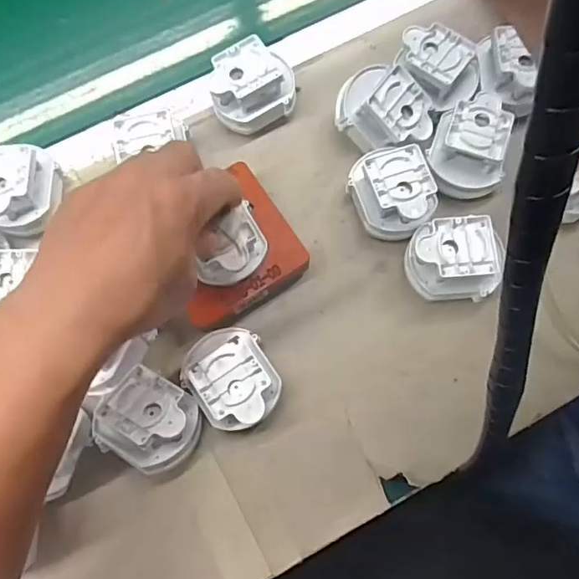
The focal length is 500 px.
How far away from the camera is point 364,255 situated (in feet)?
1.329

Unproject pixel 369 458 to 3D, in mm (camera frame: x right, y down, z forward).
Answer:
(58, 123, 363)

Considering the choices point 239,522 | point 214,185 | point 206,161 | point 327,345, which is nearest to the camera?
point 214,185

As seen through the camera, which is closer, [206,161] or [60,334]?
[60,334]

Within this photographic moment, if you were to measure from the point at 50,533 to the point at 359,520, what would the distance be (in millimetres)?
213

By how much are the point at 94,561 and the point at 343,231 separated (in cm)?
30.4

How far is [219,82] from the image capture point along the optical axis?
401 millimetres

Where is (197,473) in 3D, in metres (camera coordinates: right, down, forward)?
(-0.067, 0.133, 0.362)

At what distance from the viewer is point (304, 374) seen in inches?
15.04

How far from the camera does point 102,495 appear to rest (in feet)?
1.162

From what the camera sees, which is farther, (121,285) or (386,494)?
(386,494)

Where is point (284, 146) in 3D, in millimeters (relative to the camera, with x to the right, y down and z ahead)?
(-4, -124, 441)

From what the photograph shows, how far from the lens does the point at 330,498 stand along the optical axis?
1.173 feet

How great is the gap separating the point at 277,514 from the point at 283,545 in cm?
2.1

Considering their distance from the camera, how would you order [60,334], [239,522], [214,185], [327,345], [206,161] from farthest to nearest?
[206,161] > [327,345] > [239,522] > [214,185] > [60,334]

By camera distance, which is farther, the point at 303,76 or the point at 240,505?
the point at 303,76

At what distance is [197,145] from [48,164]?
0.397 ft

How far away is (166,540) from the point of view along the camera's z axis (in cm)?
35.2

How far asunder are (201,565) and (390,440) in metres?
0.159

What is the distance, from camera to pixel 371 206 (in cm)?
38.8

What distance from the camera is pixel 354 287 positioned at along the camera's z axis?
0.399 metres

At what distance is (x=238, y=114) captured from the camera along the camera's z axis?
1.359ft

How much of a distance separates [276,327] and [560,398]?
218 millimetres
